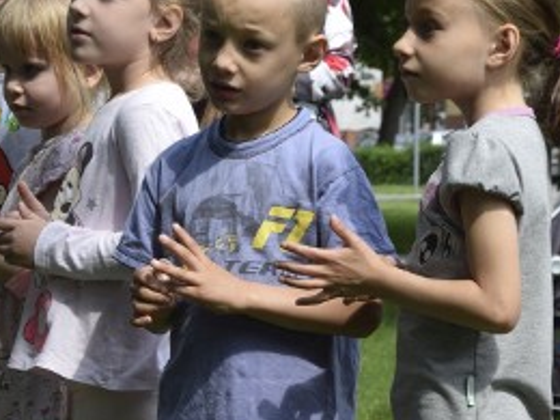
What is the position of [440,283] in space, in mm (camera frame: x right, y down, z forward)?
(291, 133, 3146)

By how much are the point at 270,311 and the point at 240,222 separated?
211 mm

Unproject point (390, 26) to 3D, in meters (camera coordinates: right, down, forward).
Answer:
(1.20, -1.99, 18.79)

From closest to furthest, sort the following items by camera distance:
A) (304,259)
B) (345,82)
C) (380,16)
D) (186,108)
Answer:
1. (304,259)
2. (186,108)
3. (345,82)
4. (380,16)

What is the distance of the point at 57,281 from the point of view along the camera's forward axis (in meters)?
3.63

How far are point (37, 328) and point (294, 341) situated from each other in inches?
25.0

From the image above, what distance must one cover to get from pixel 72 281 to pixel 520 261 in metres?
0.94

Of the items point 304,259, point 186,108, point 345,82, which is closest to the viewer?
point 304,259

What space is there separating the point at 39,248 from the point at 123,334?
10.1 inches

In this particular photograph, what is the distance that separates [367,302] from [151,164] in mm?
550

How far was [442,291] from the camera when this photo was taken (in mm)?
3133

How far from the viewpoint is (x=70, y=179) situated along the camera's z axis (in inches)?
149

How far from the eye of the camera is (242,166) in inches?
131

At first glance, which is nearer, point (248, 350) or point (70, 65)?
point (248, 350)

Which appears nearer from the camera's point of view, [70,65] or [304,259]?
[304,259]

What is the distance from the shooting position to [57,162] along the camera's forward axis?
3869mm

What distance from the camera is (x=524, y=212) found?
10.8 feet

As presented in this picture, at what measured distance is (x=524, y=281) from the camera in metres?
3.37

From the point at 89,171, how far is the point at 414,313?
816 millimetres

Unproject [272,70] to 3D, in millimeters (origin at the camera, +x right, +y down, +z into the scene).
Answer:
(-14, -266, 3298)

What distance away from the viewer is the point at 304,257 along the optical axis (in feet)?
9.96

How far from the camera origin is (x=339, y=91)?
4957 millimetres
